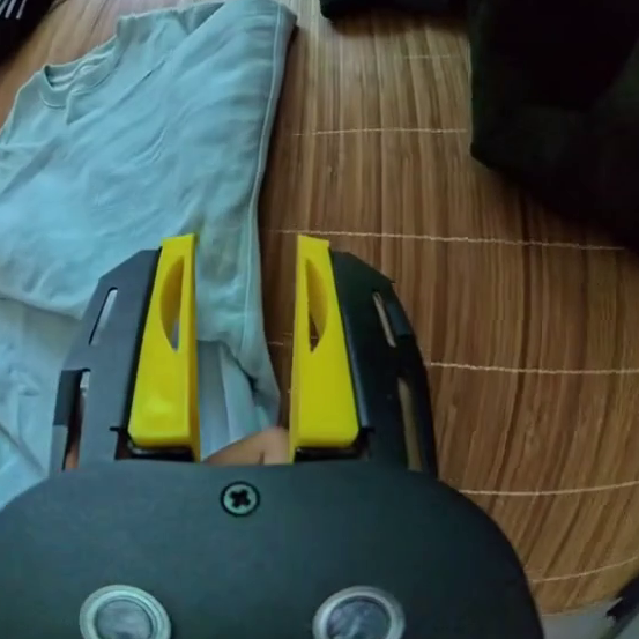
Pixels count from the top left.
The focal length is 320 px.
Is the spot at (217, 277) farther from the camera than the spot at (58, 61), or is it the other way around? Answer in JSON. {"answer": "spot at (58, 61)"}
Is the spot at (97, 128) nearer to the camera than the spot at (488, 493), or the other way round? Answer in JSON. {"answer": "spot at (488, 493)"}
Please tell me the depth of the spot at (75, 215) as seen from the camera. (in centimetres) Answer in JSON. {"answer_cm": 19}
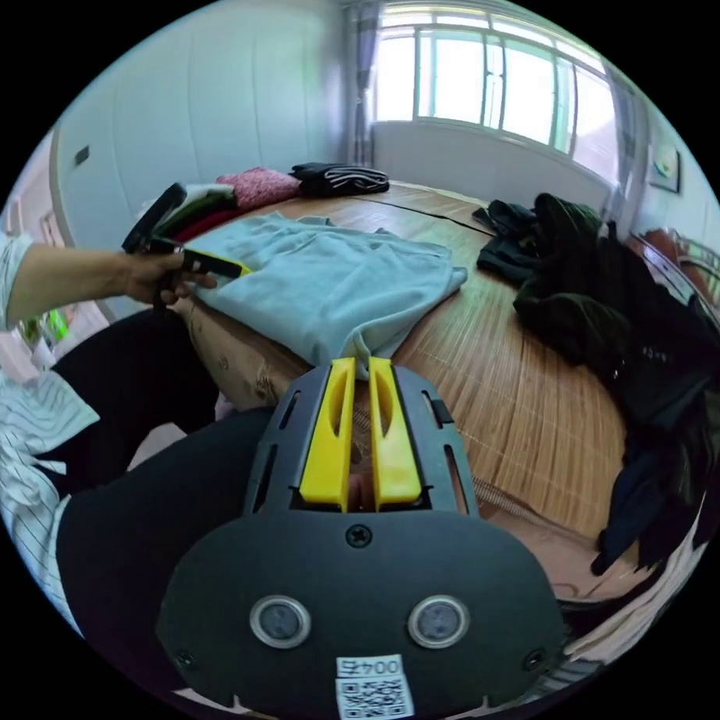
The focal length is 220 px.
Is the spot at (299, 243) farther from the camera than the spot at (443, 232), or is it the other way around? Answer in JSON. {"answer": "spot at (443, 232)"}
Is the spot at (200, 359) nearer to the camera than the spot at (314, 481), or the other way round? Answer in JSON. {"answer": "spot at (314, 481)"}
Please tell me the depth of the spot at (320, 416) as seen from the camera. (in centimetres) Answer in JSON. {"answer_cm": 8}
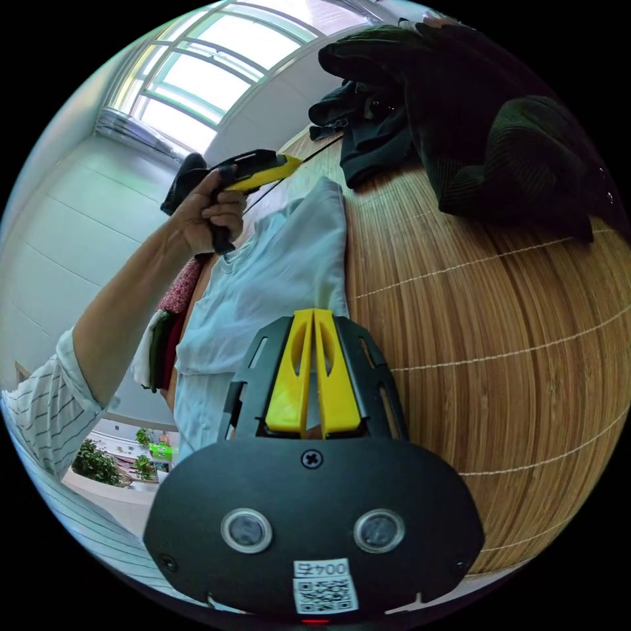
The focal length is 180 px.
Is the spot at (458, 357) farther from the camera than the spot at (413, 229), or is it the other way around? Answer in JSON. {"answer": "spot at (413, 229)"}
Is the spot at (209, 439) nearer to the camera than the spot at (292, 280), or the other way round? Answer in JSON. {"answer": "spot at (292, 280)"}
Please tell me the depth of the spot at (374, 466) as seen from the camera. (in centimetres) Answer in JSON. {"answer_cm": 4}
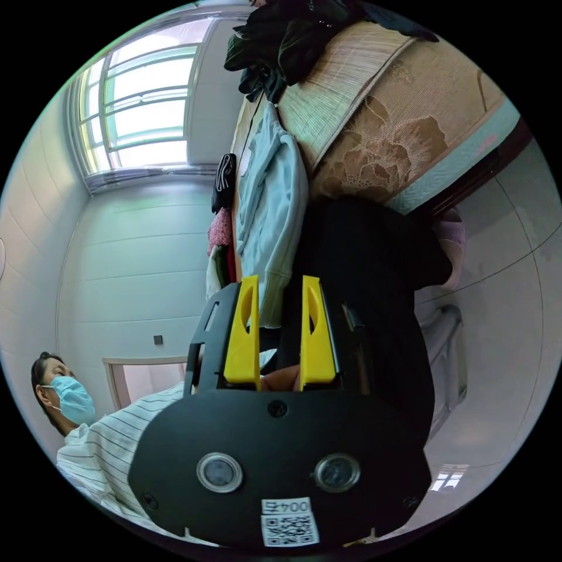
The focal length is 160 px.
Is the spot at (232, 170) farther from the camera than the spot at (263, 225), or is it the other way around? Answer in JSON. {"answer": "spot at (232, 170)"}
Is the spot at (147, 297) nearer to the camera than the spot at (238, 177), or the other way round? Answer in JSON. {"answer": "spot at (238, 177)"}
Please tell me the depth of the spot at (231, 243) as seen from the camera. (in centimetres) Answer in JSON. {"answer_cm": 107}
